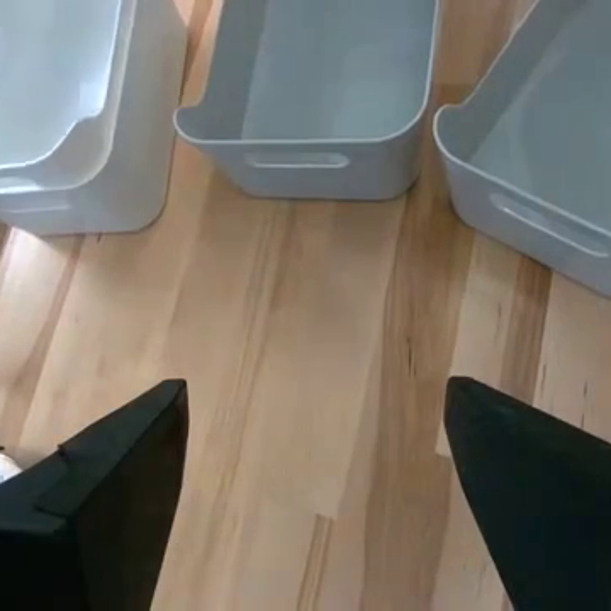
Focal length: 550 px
Q: How much approach distance remains between the fingertips and the white basket at pixel <306, 121>?
a: 160.1 cm
b: 30.0 cm
c: 91.6 cm
d: 52.4 cm
A: b
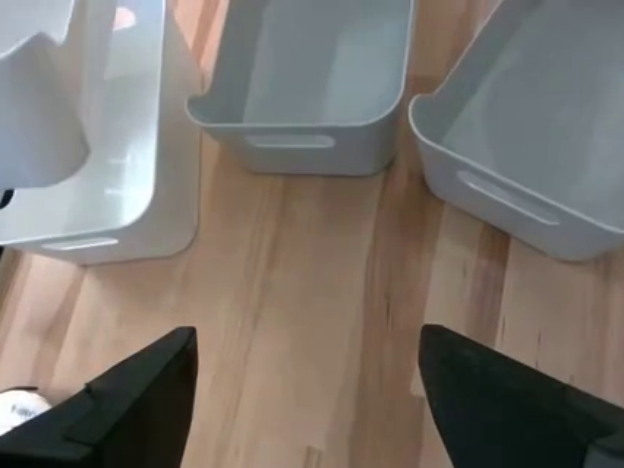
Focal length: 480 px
Q: How much approach distance remains between the fingertips and the white basket at pixel <126, 196>?
a: 44.8 cm
b: 29.5 cm
A: b
